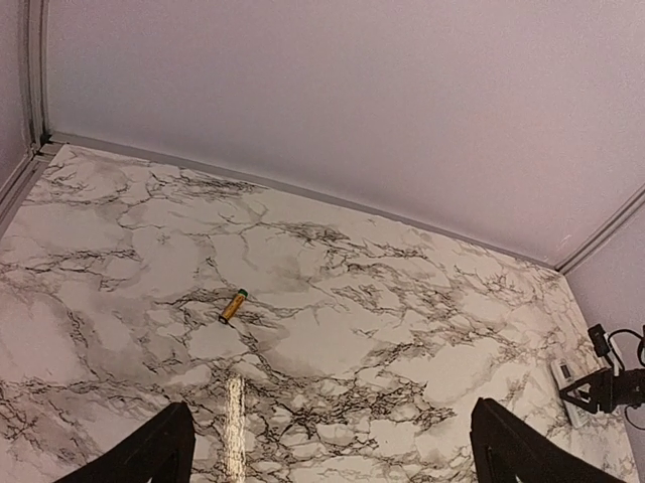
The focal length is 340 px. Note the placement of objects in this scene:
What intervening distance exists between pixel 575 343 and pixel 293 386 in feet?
2.107

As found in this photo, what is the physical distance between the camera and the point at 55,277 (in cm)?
26.5

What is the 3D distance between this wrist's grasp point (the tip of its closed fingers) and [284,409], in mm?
226

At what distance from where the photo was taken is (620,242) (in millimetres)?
658

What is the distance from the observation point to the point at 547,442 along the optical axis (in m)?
0.061

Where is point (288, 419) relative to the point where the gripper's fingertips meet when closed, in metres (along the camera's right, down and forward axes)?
(-0.038, 0.105, 0.195)

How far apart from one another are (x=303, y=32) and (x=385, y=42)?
4.06 inches

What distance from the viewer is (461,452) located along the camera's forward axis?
0.330 m

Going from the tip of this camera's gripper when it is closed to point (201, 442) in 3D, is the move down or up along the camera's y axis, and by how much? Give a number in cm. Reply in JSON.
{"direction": "down", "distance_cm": 11.1}

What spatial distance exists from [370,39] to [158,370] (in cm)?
43.5

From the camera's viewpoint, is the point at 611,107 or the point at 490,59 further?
the point at 611,107

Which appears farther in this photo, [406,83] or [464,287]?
[464,287]

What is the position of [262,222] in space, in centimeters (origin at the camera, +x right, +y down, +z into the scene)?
(-8.5, -3.3, 43.2)

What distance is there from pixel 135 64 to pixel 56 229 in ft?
0.756

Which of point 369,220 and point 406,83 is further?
point 369,220

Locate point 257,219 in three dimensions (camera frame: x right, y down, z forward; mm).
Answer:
(-92, -37, 432)

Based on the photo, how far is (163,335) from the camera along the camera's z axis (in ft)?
0.943

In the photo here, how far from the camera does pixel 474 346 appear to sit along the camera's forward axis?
450mm

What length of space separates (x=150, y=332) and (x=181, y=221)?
0.146m

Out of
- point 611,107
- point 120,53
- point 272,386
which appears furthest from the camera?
point 611,107

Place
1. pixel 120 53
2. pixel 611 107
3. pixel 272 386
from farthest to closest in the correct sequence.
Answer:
pixel 611 107 > pixel 120 53 > pixel 272 386

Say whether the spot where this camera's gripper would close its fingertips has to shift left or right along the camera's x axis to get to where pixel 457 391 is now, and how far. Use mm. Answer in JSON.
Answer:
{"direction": "right", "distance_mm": 162}

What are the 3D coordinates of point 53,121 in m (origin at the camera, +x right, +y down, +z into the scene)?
(-0.417, -0.193, 0.375)

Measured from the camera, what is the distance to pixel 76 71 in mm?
332

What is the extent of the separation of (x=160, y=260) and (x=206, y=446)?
0.196 metres

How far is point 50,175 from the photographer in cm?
32.6

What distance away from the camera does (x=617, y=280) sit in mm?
651
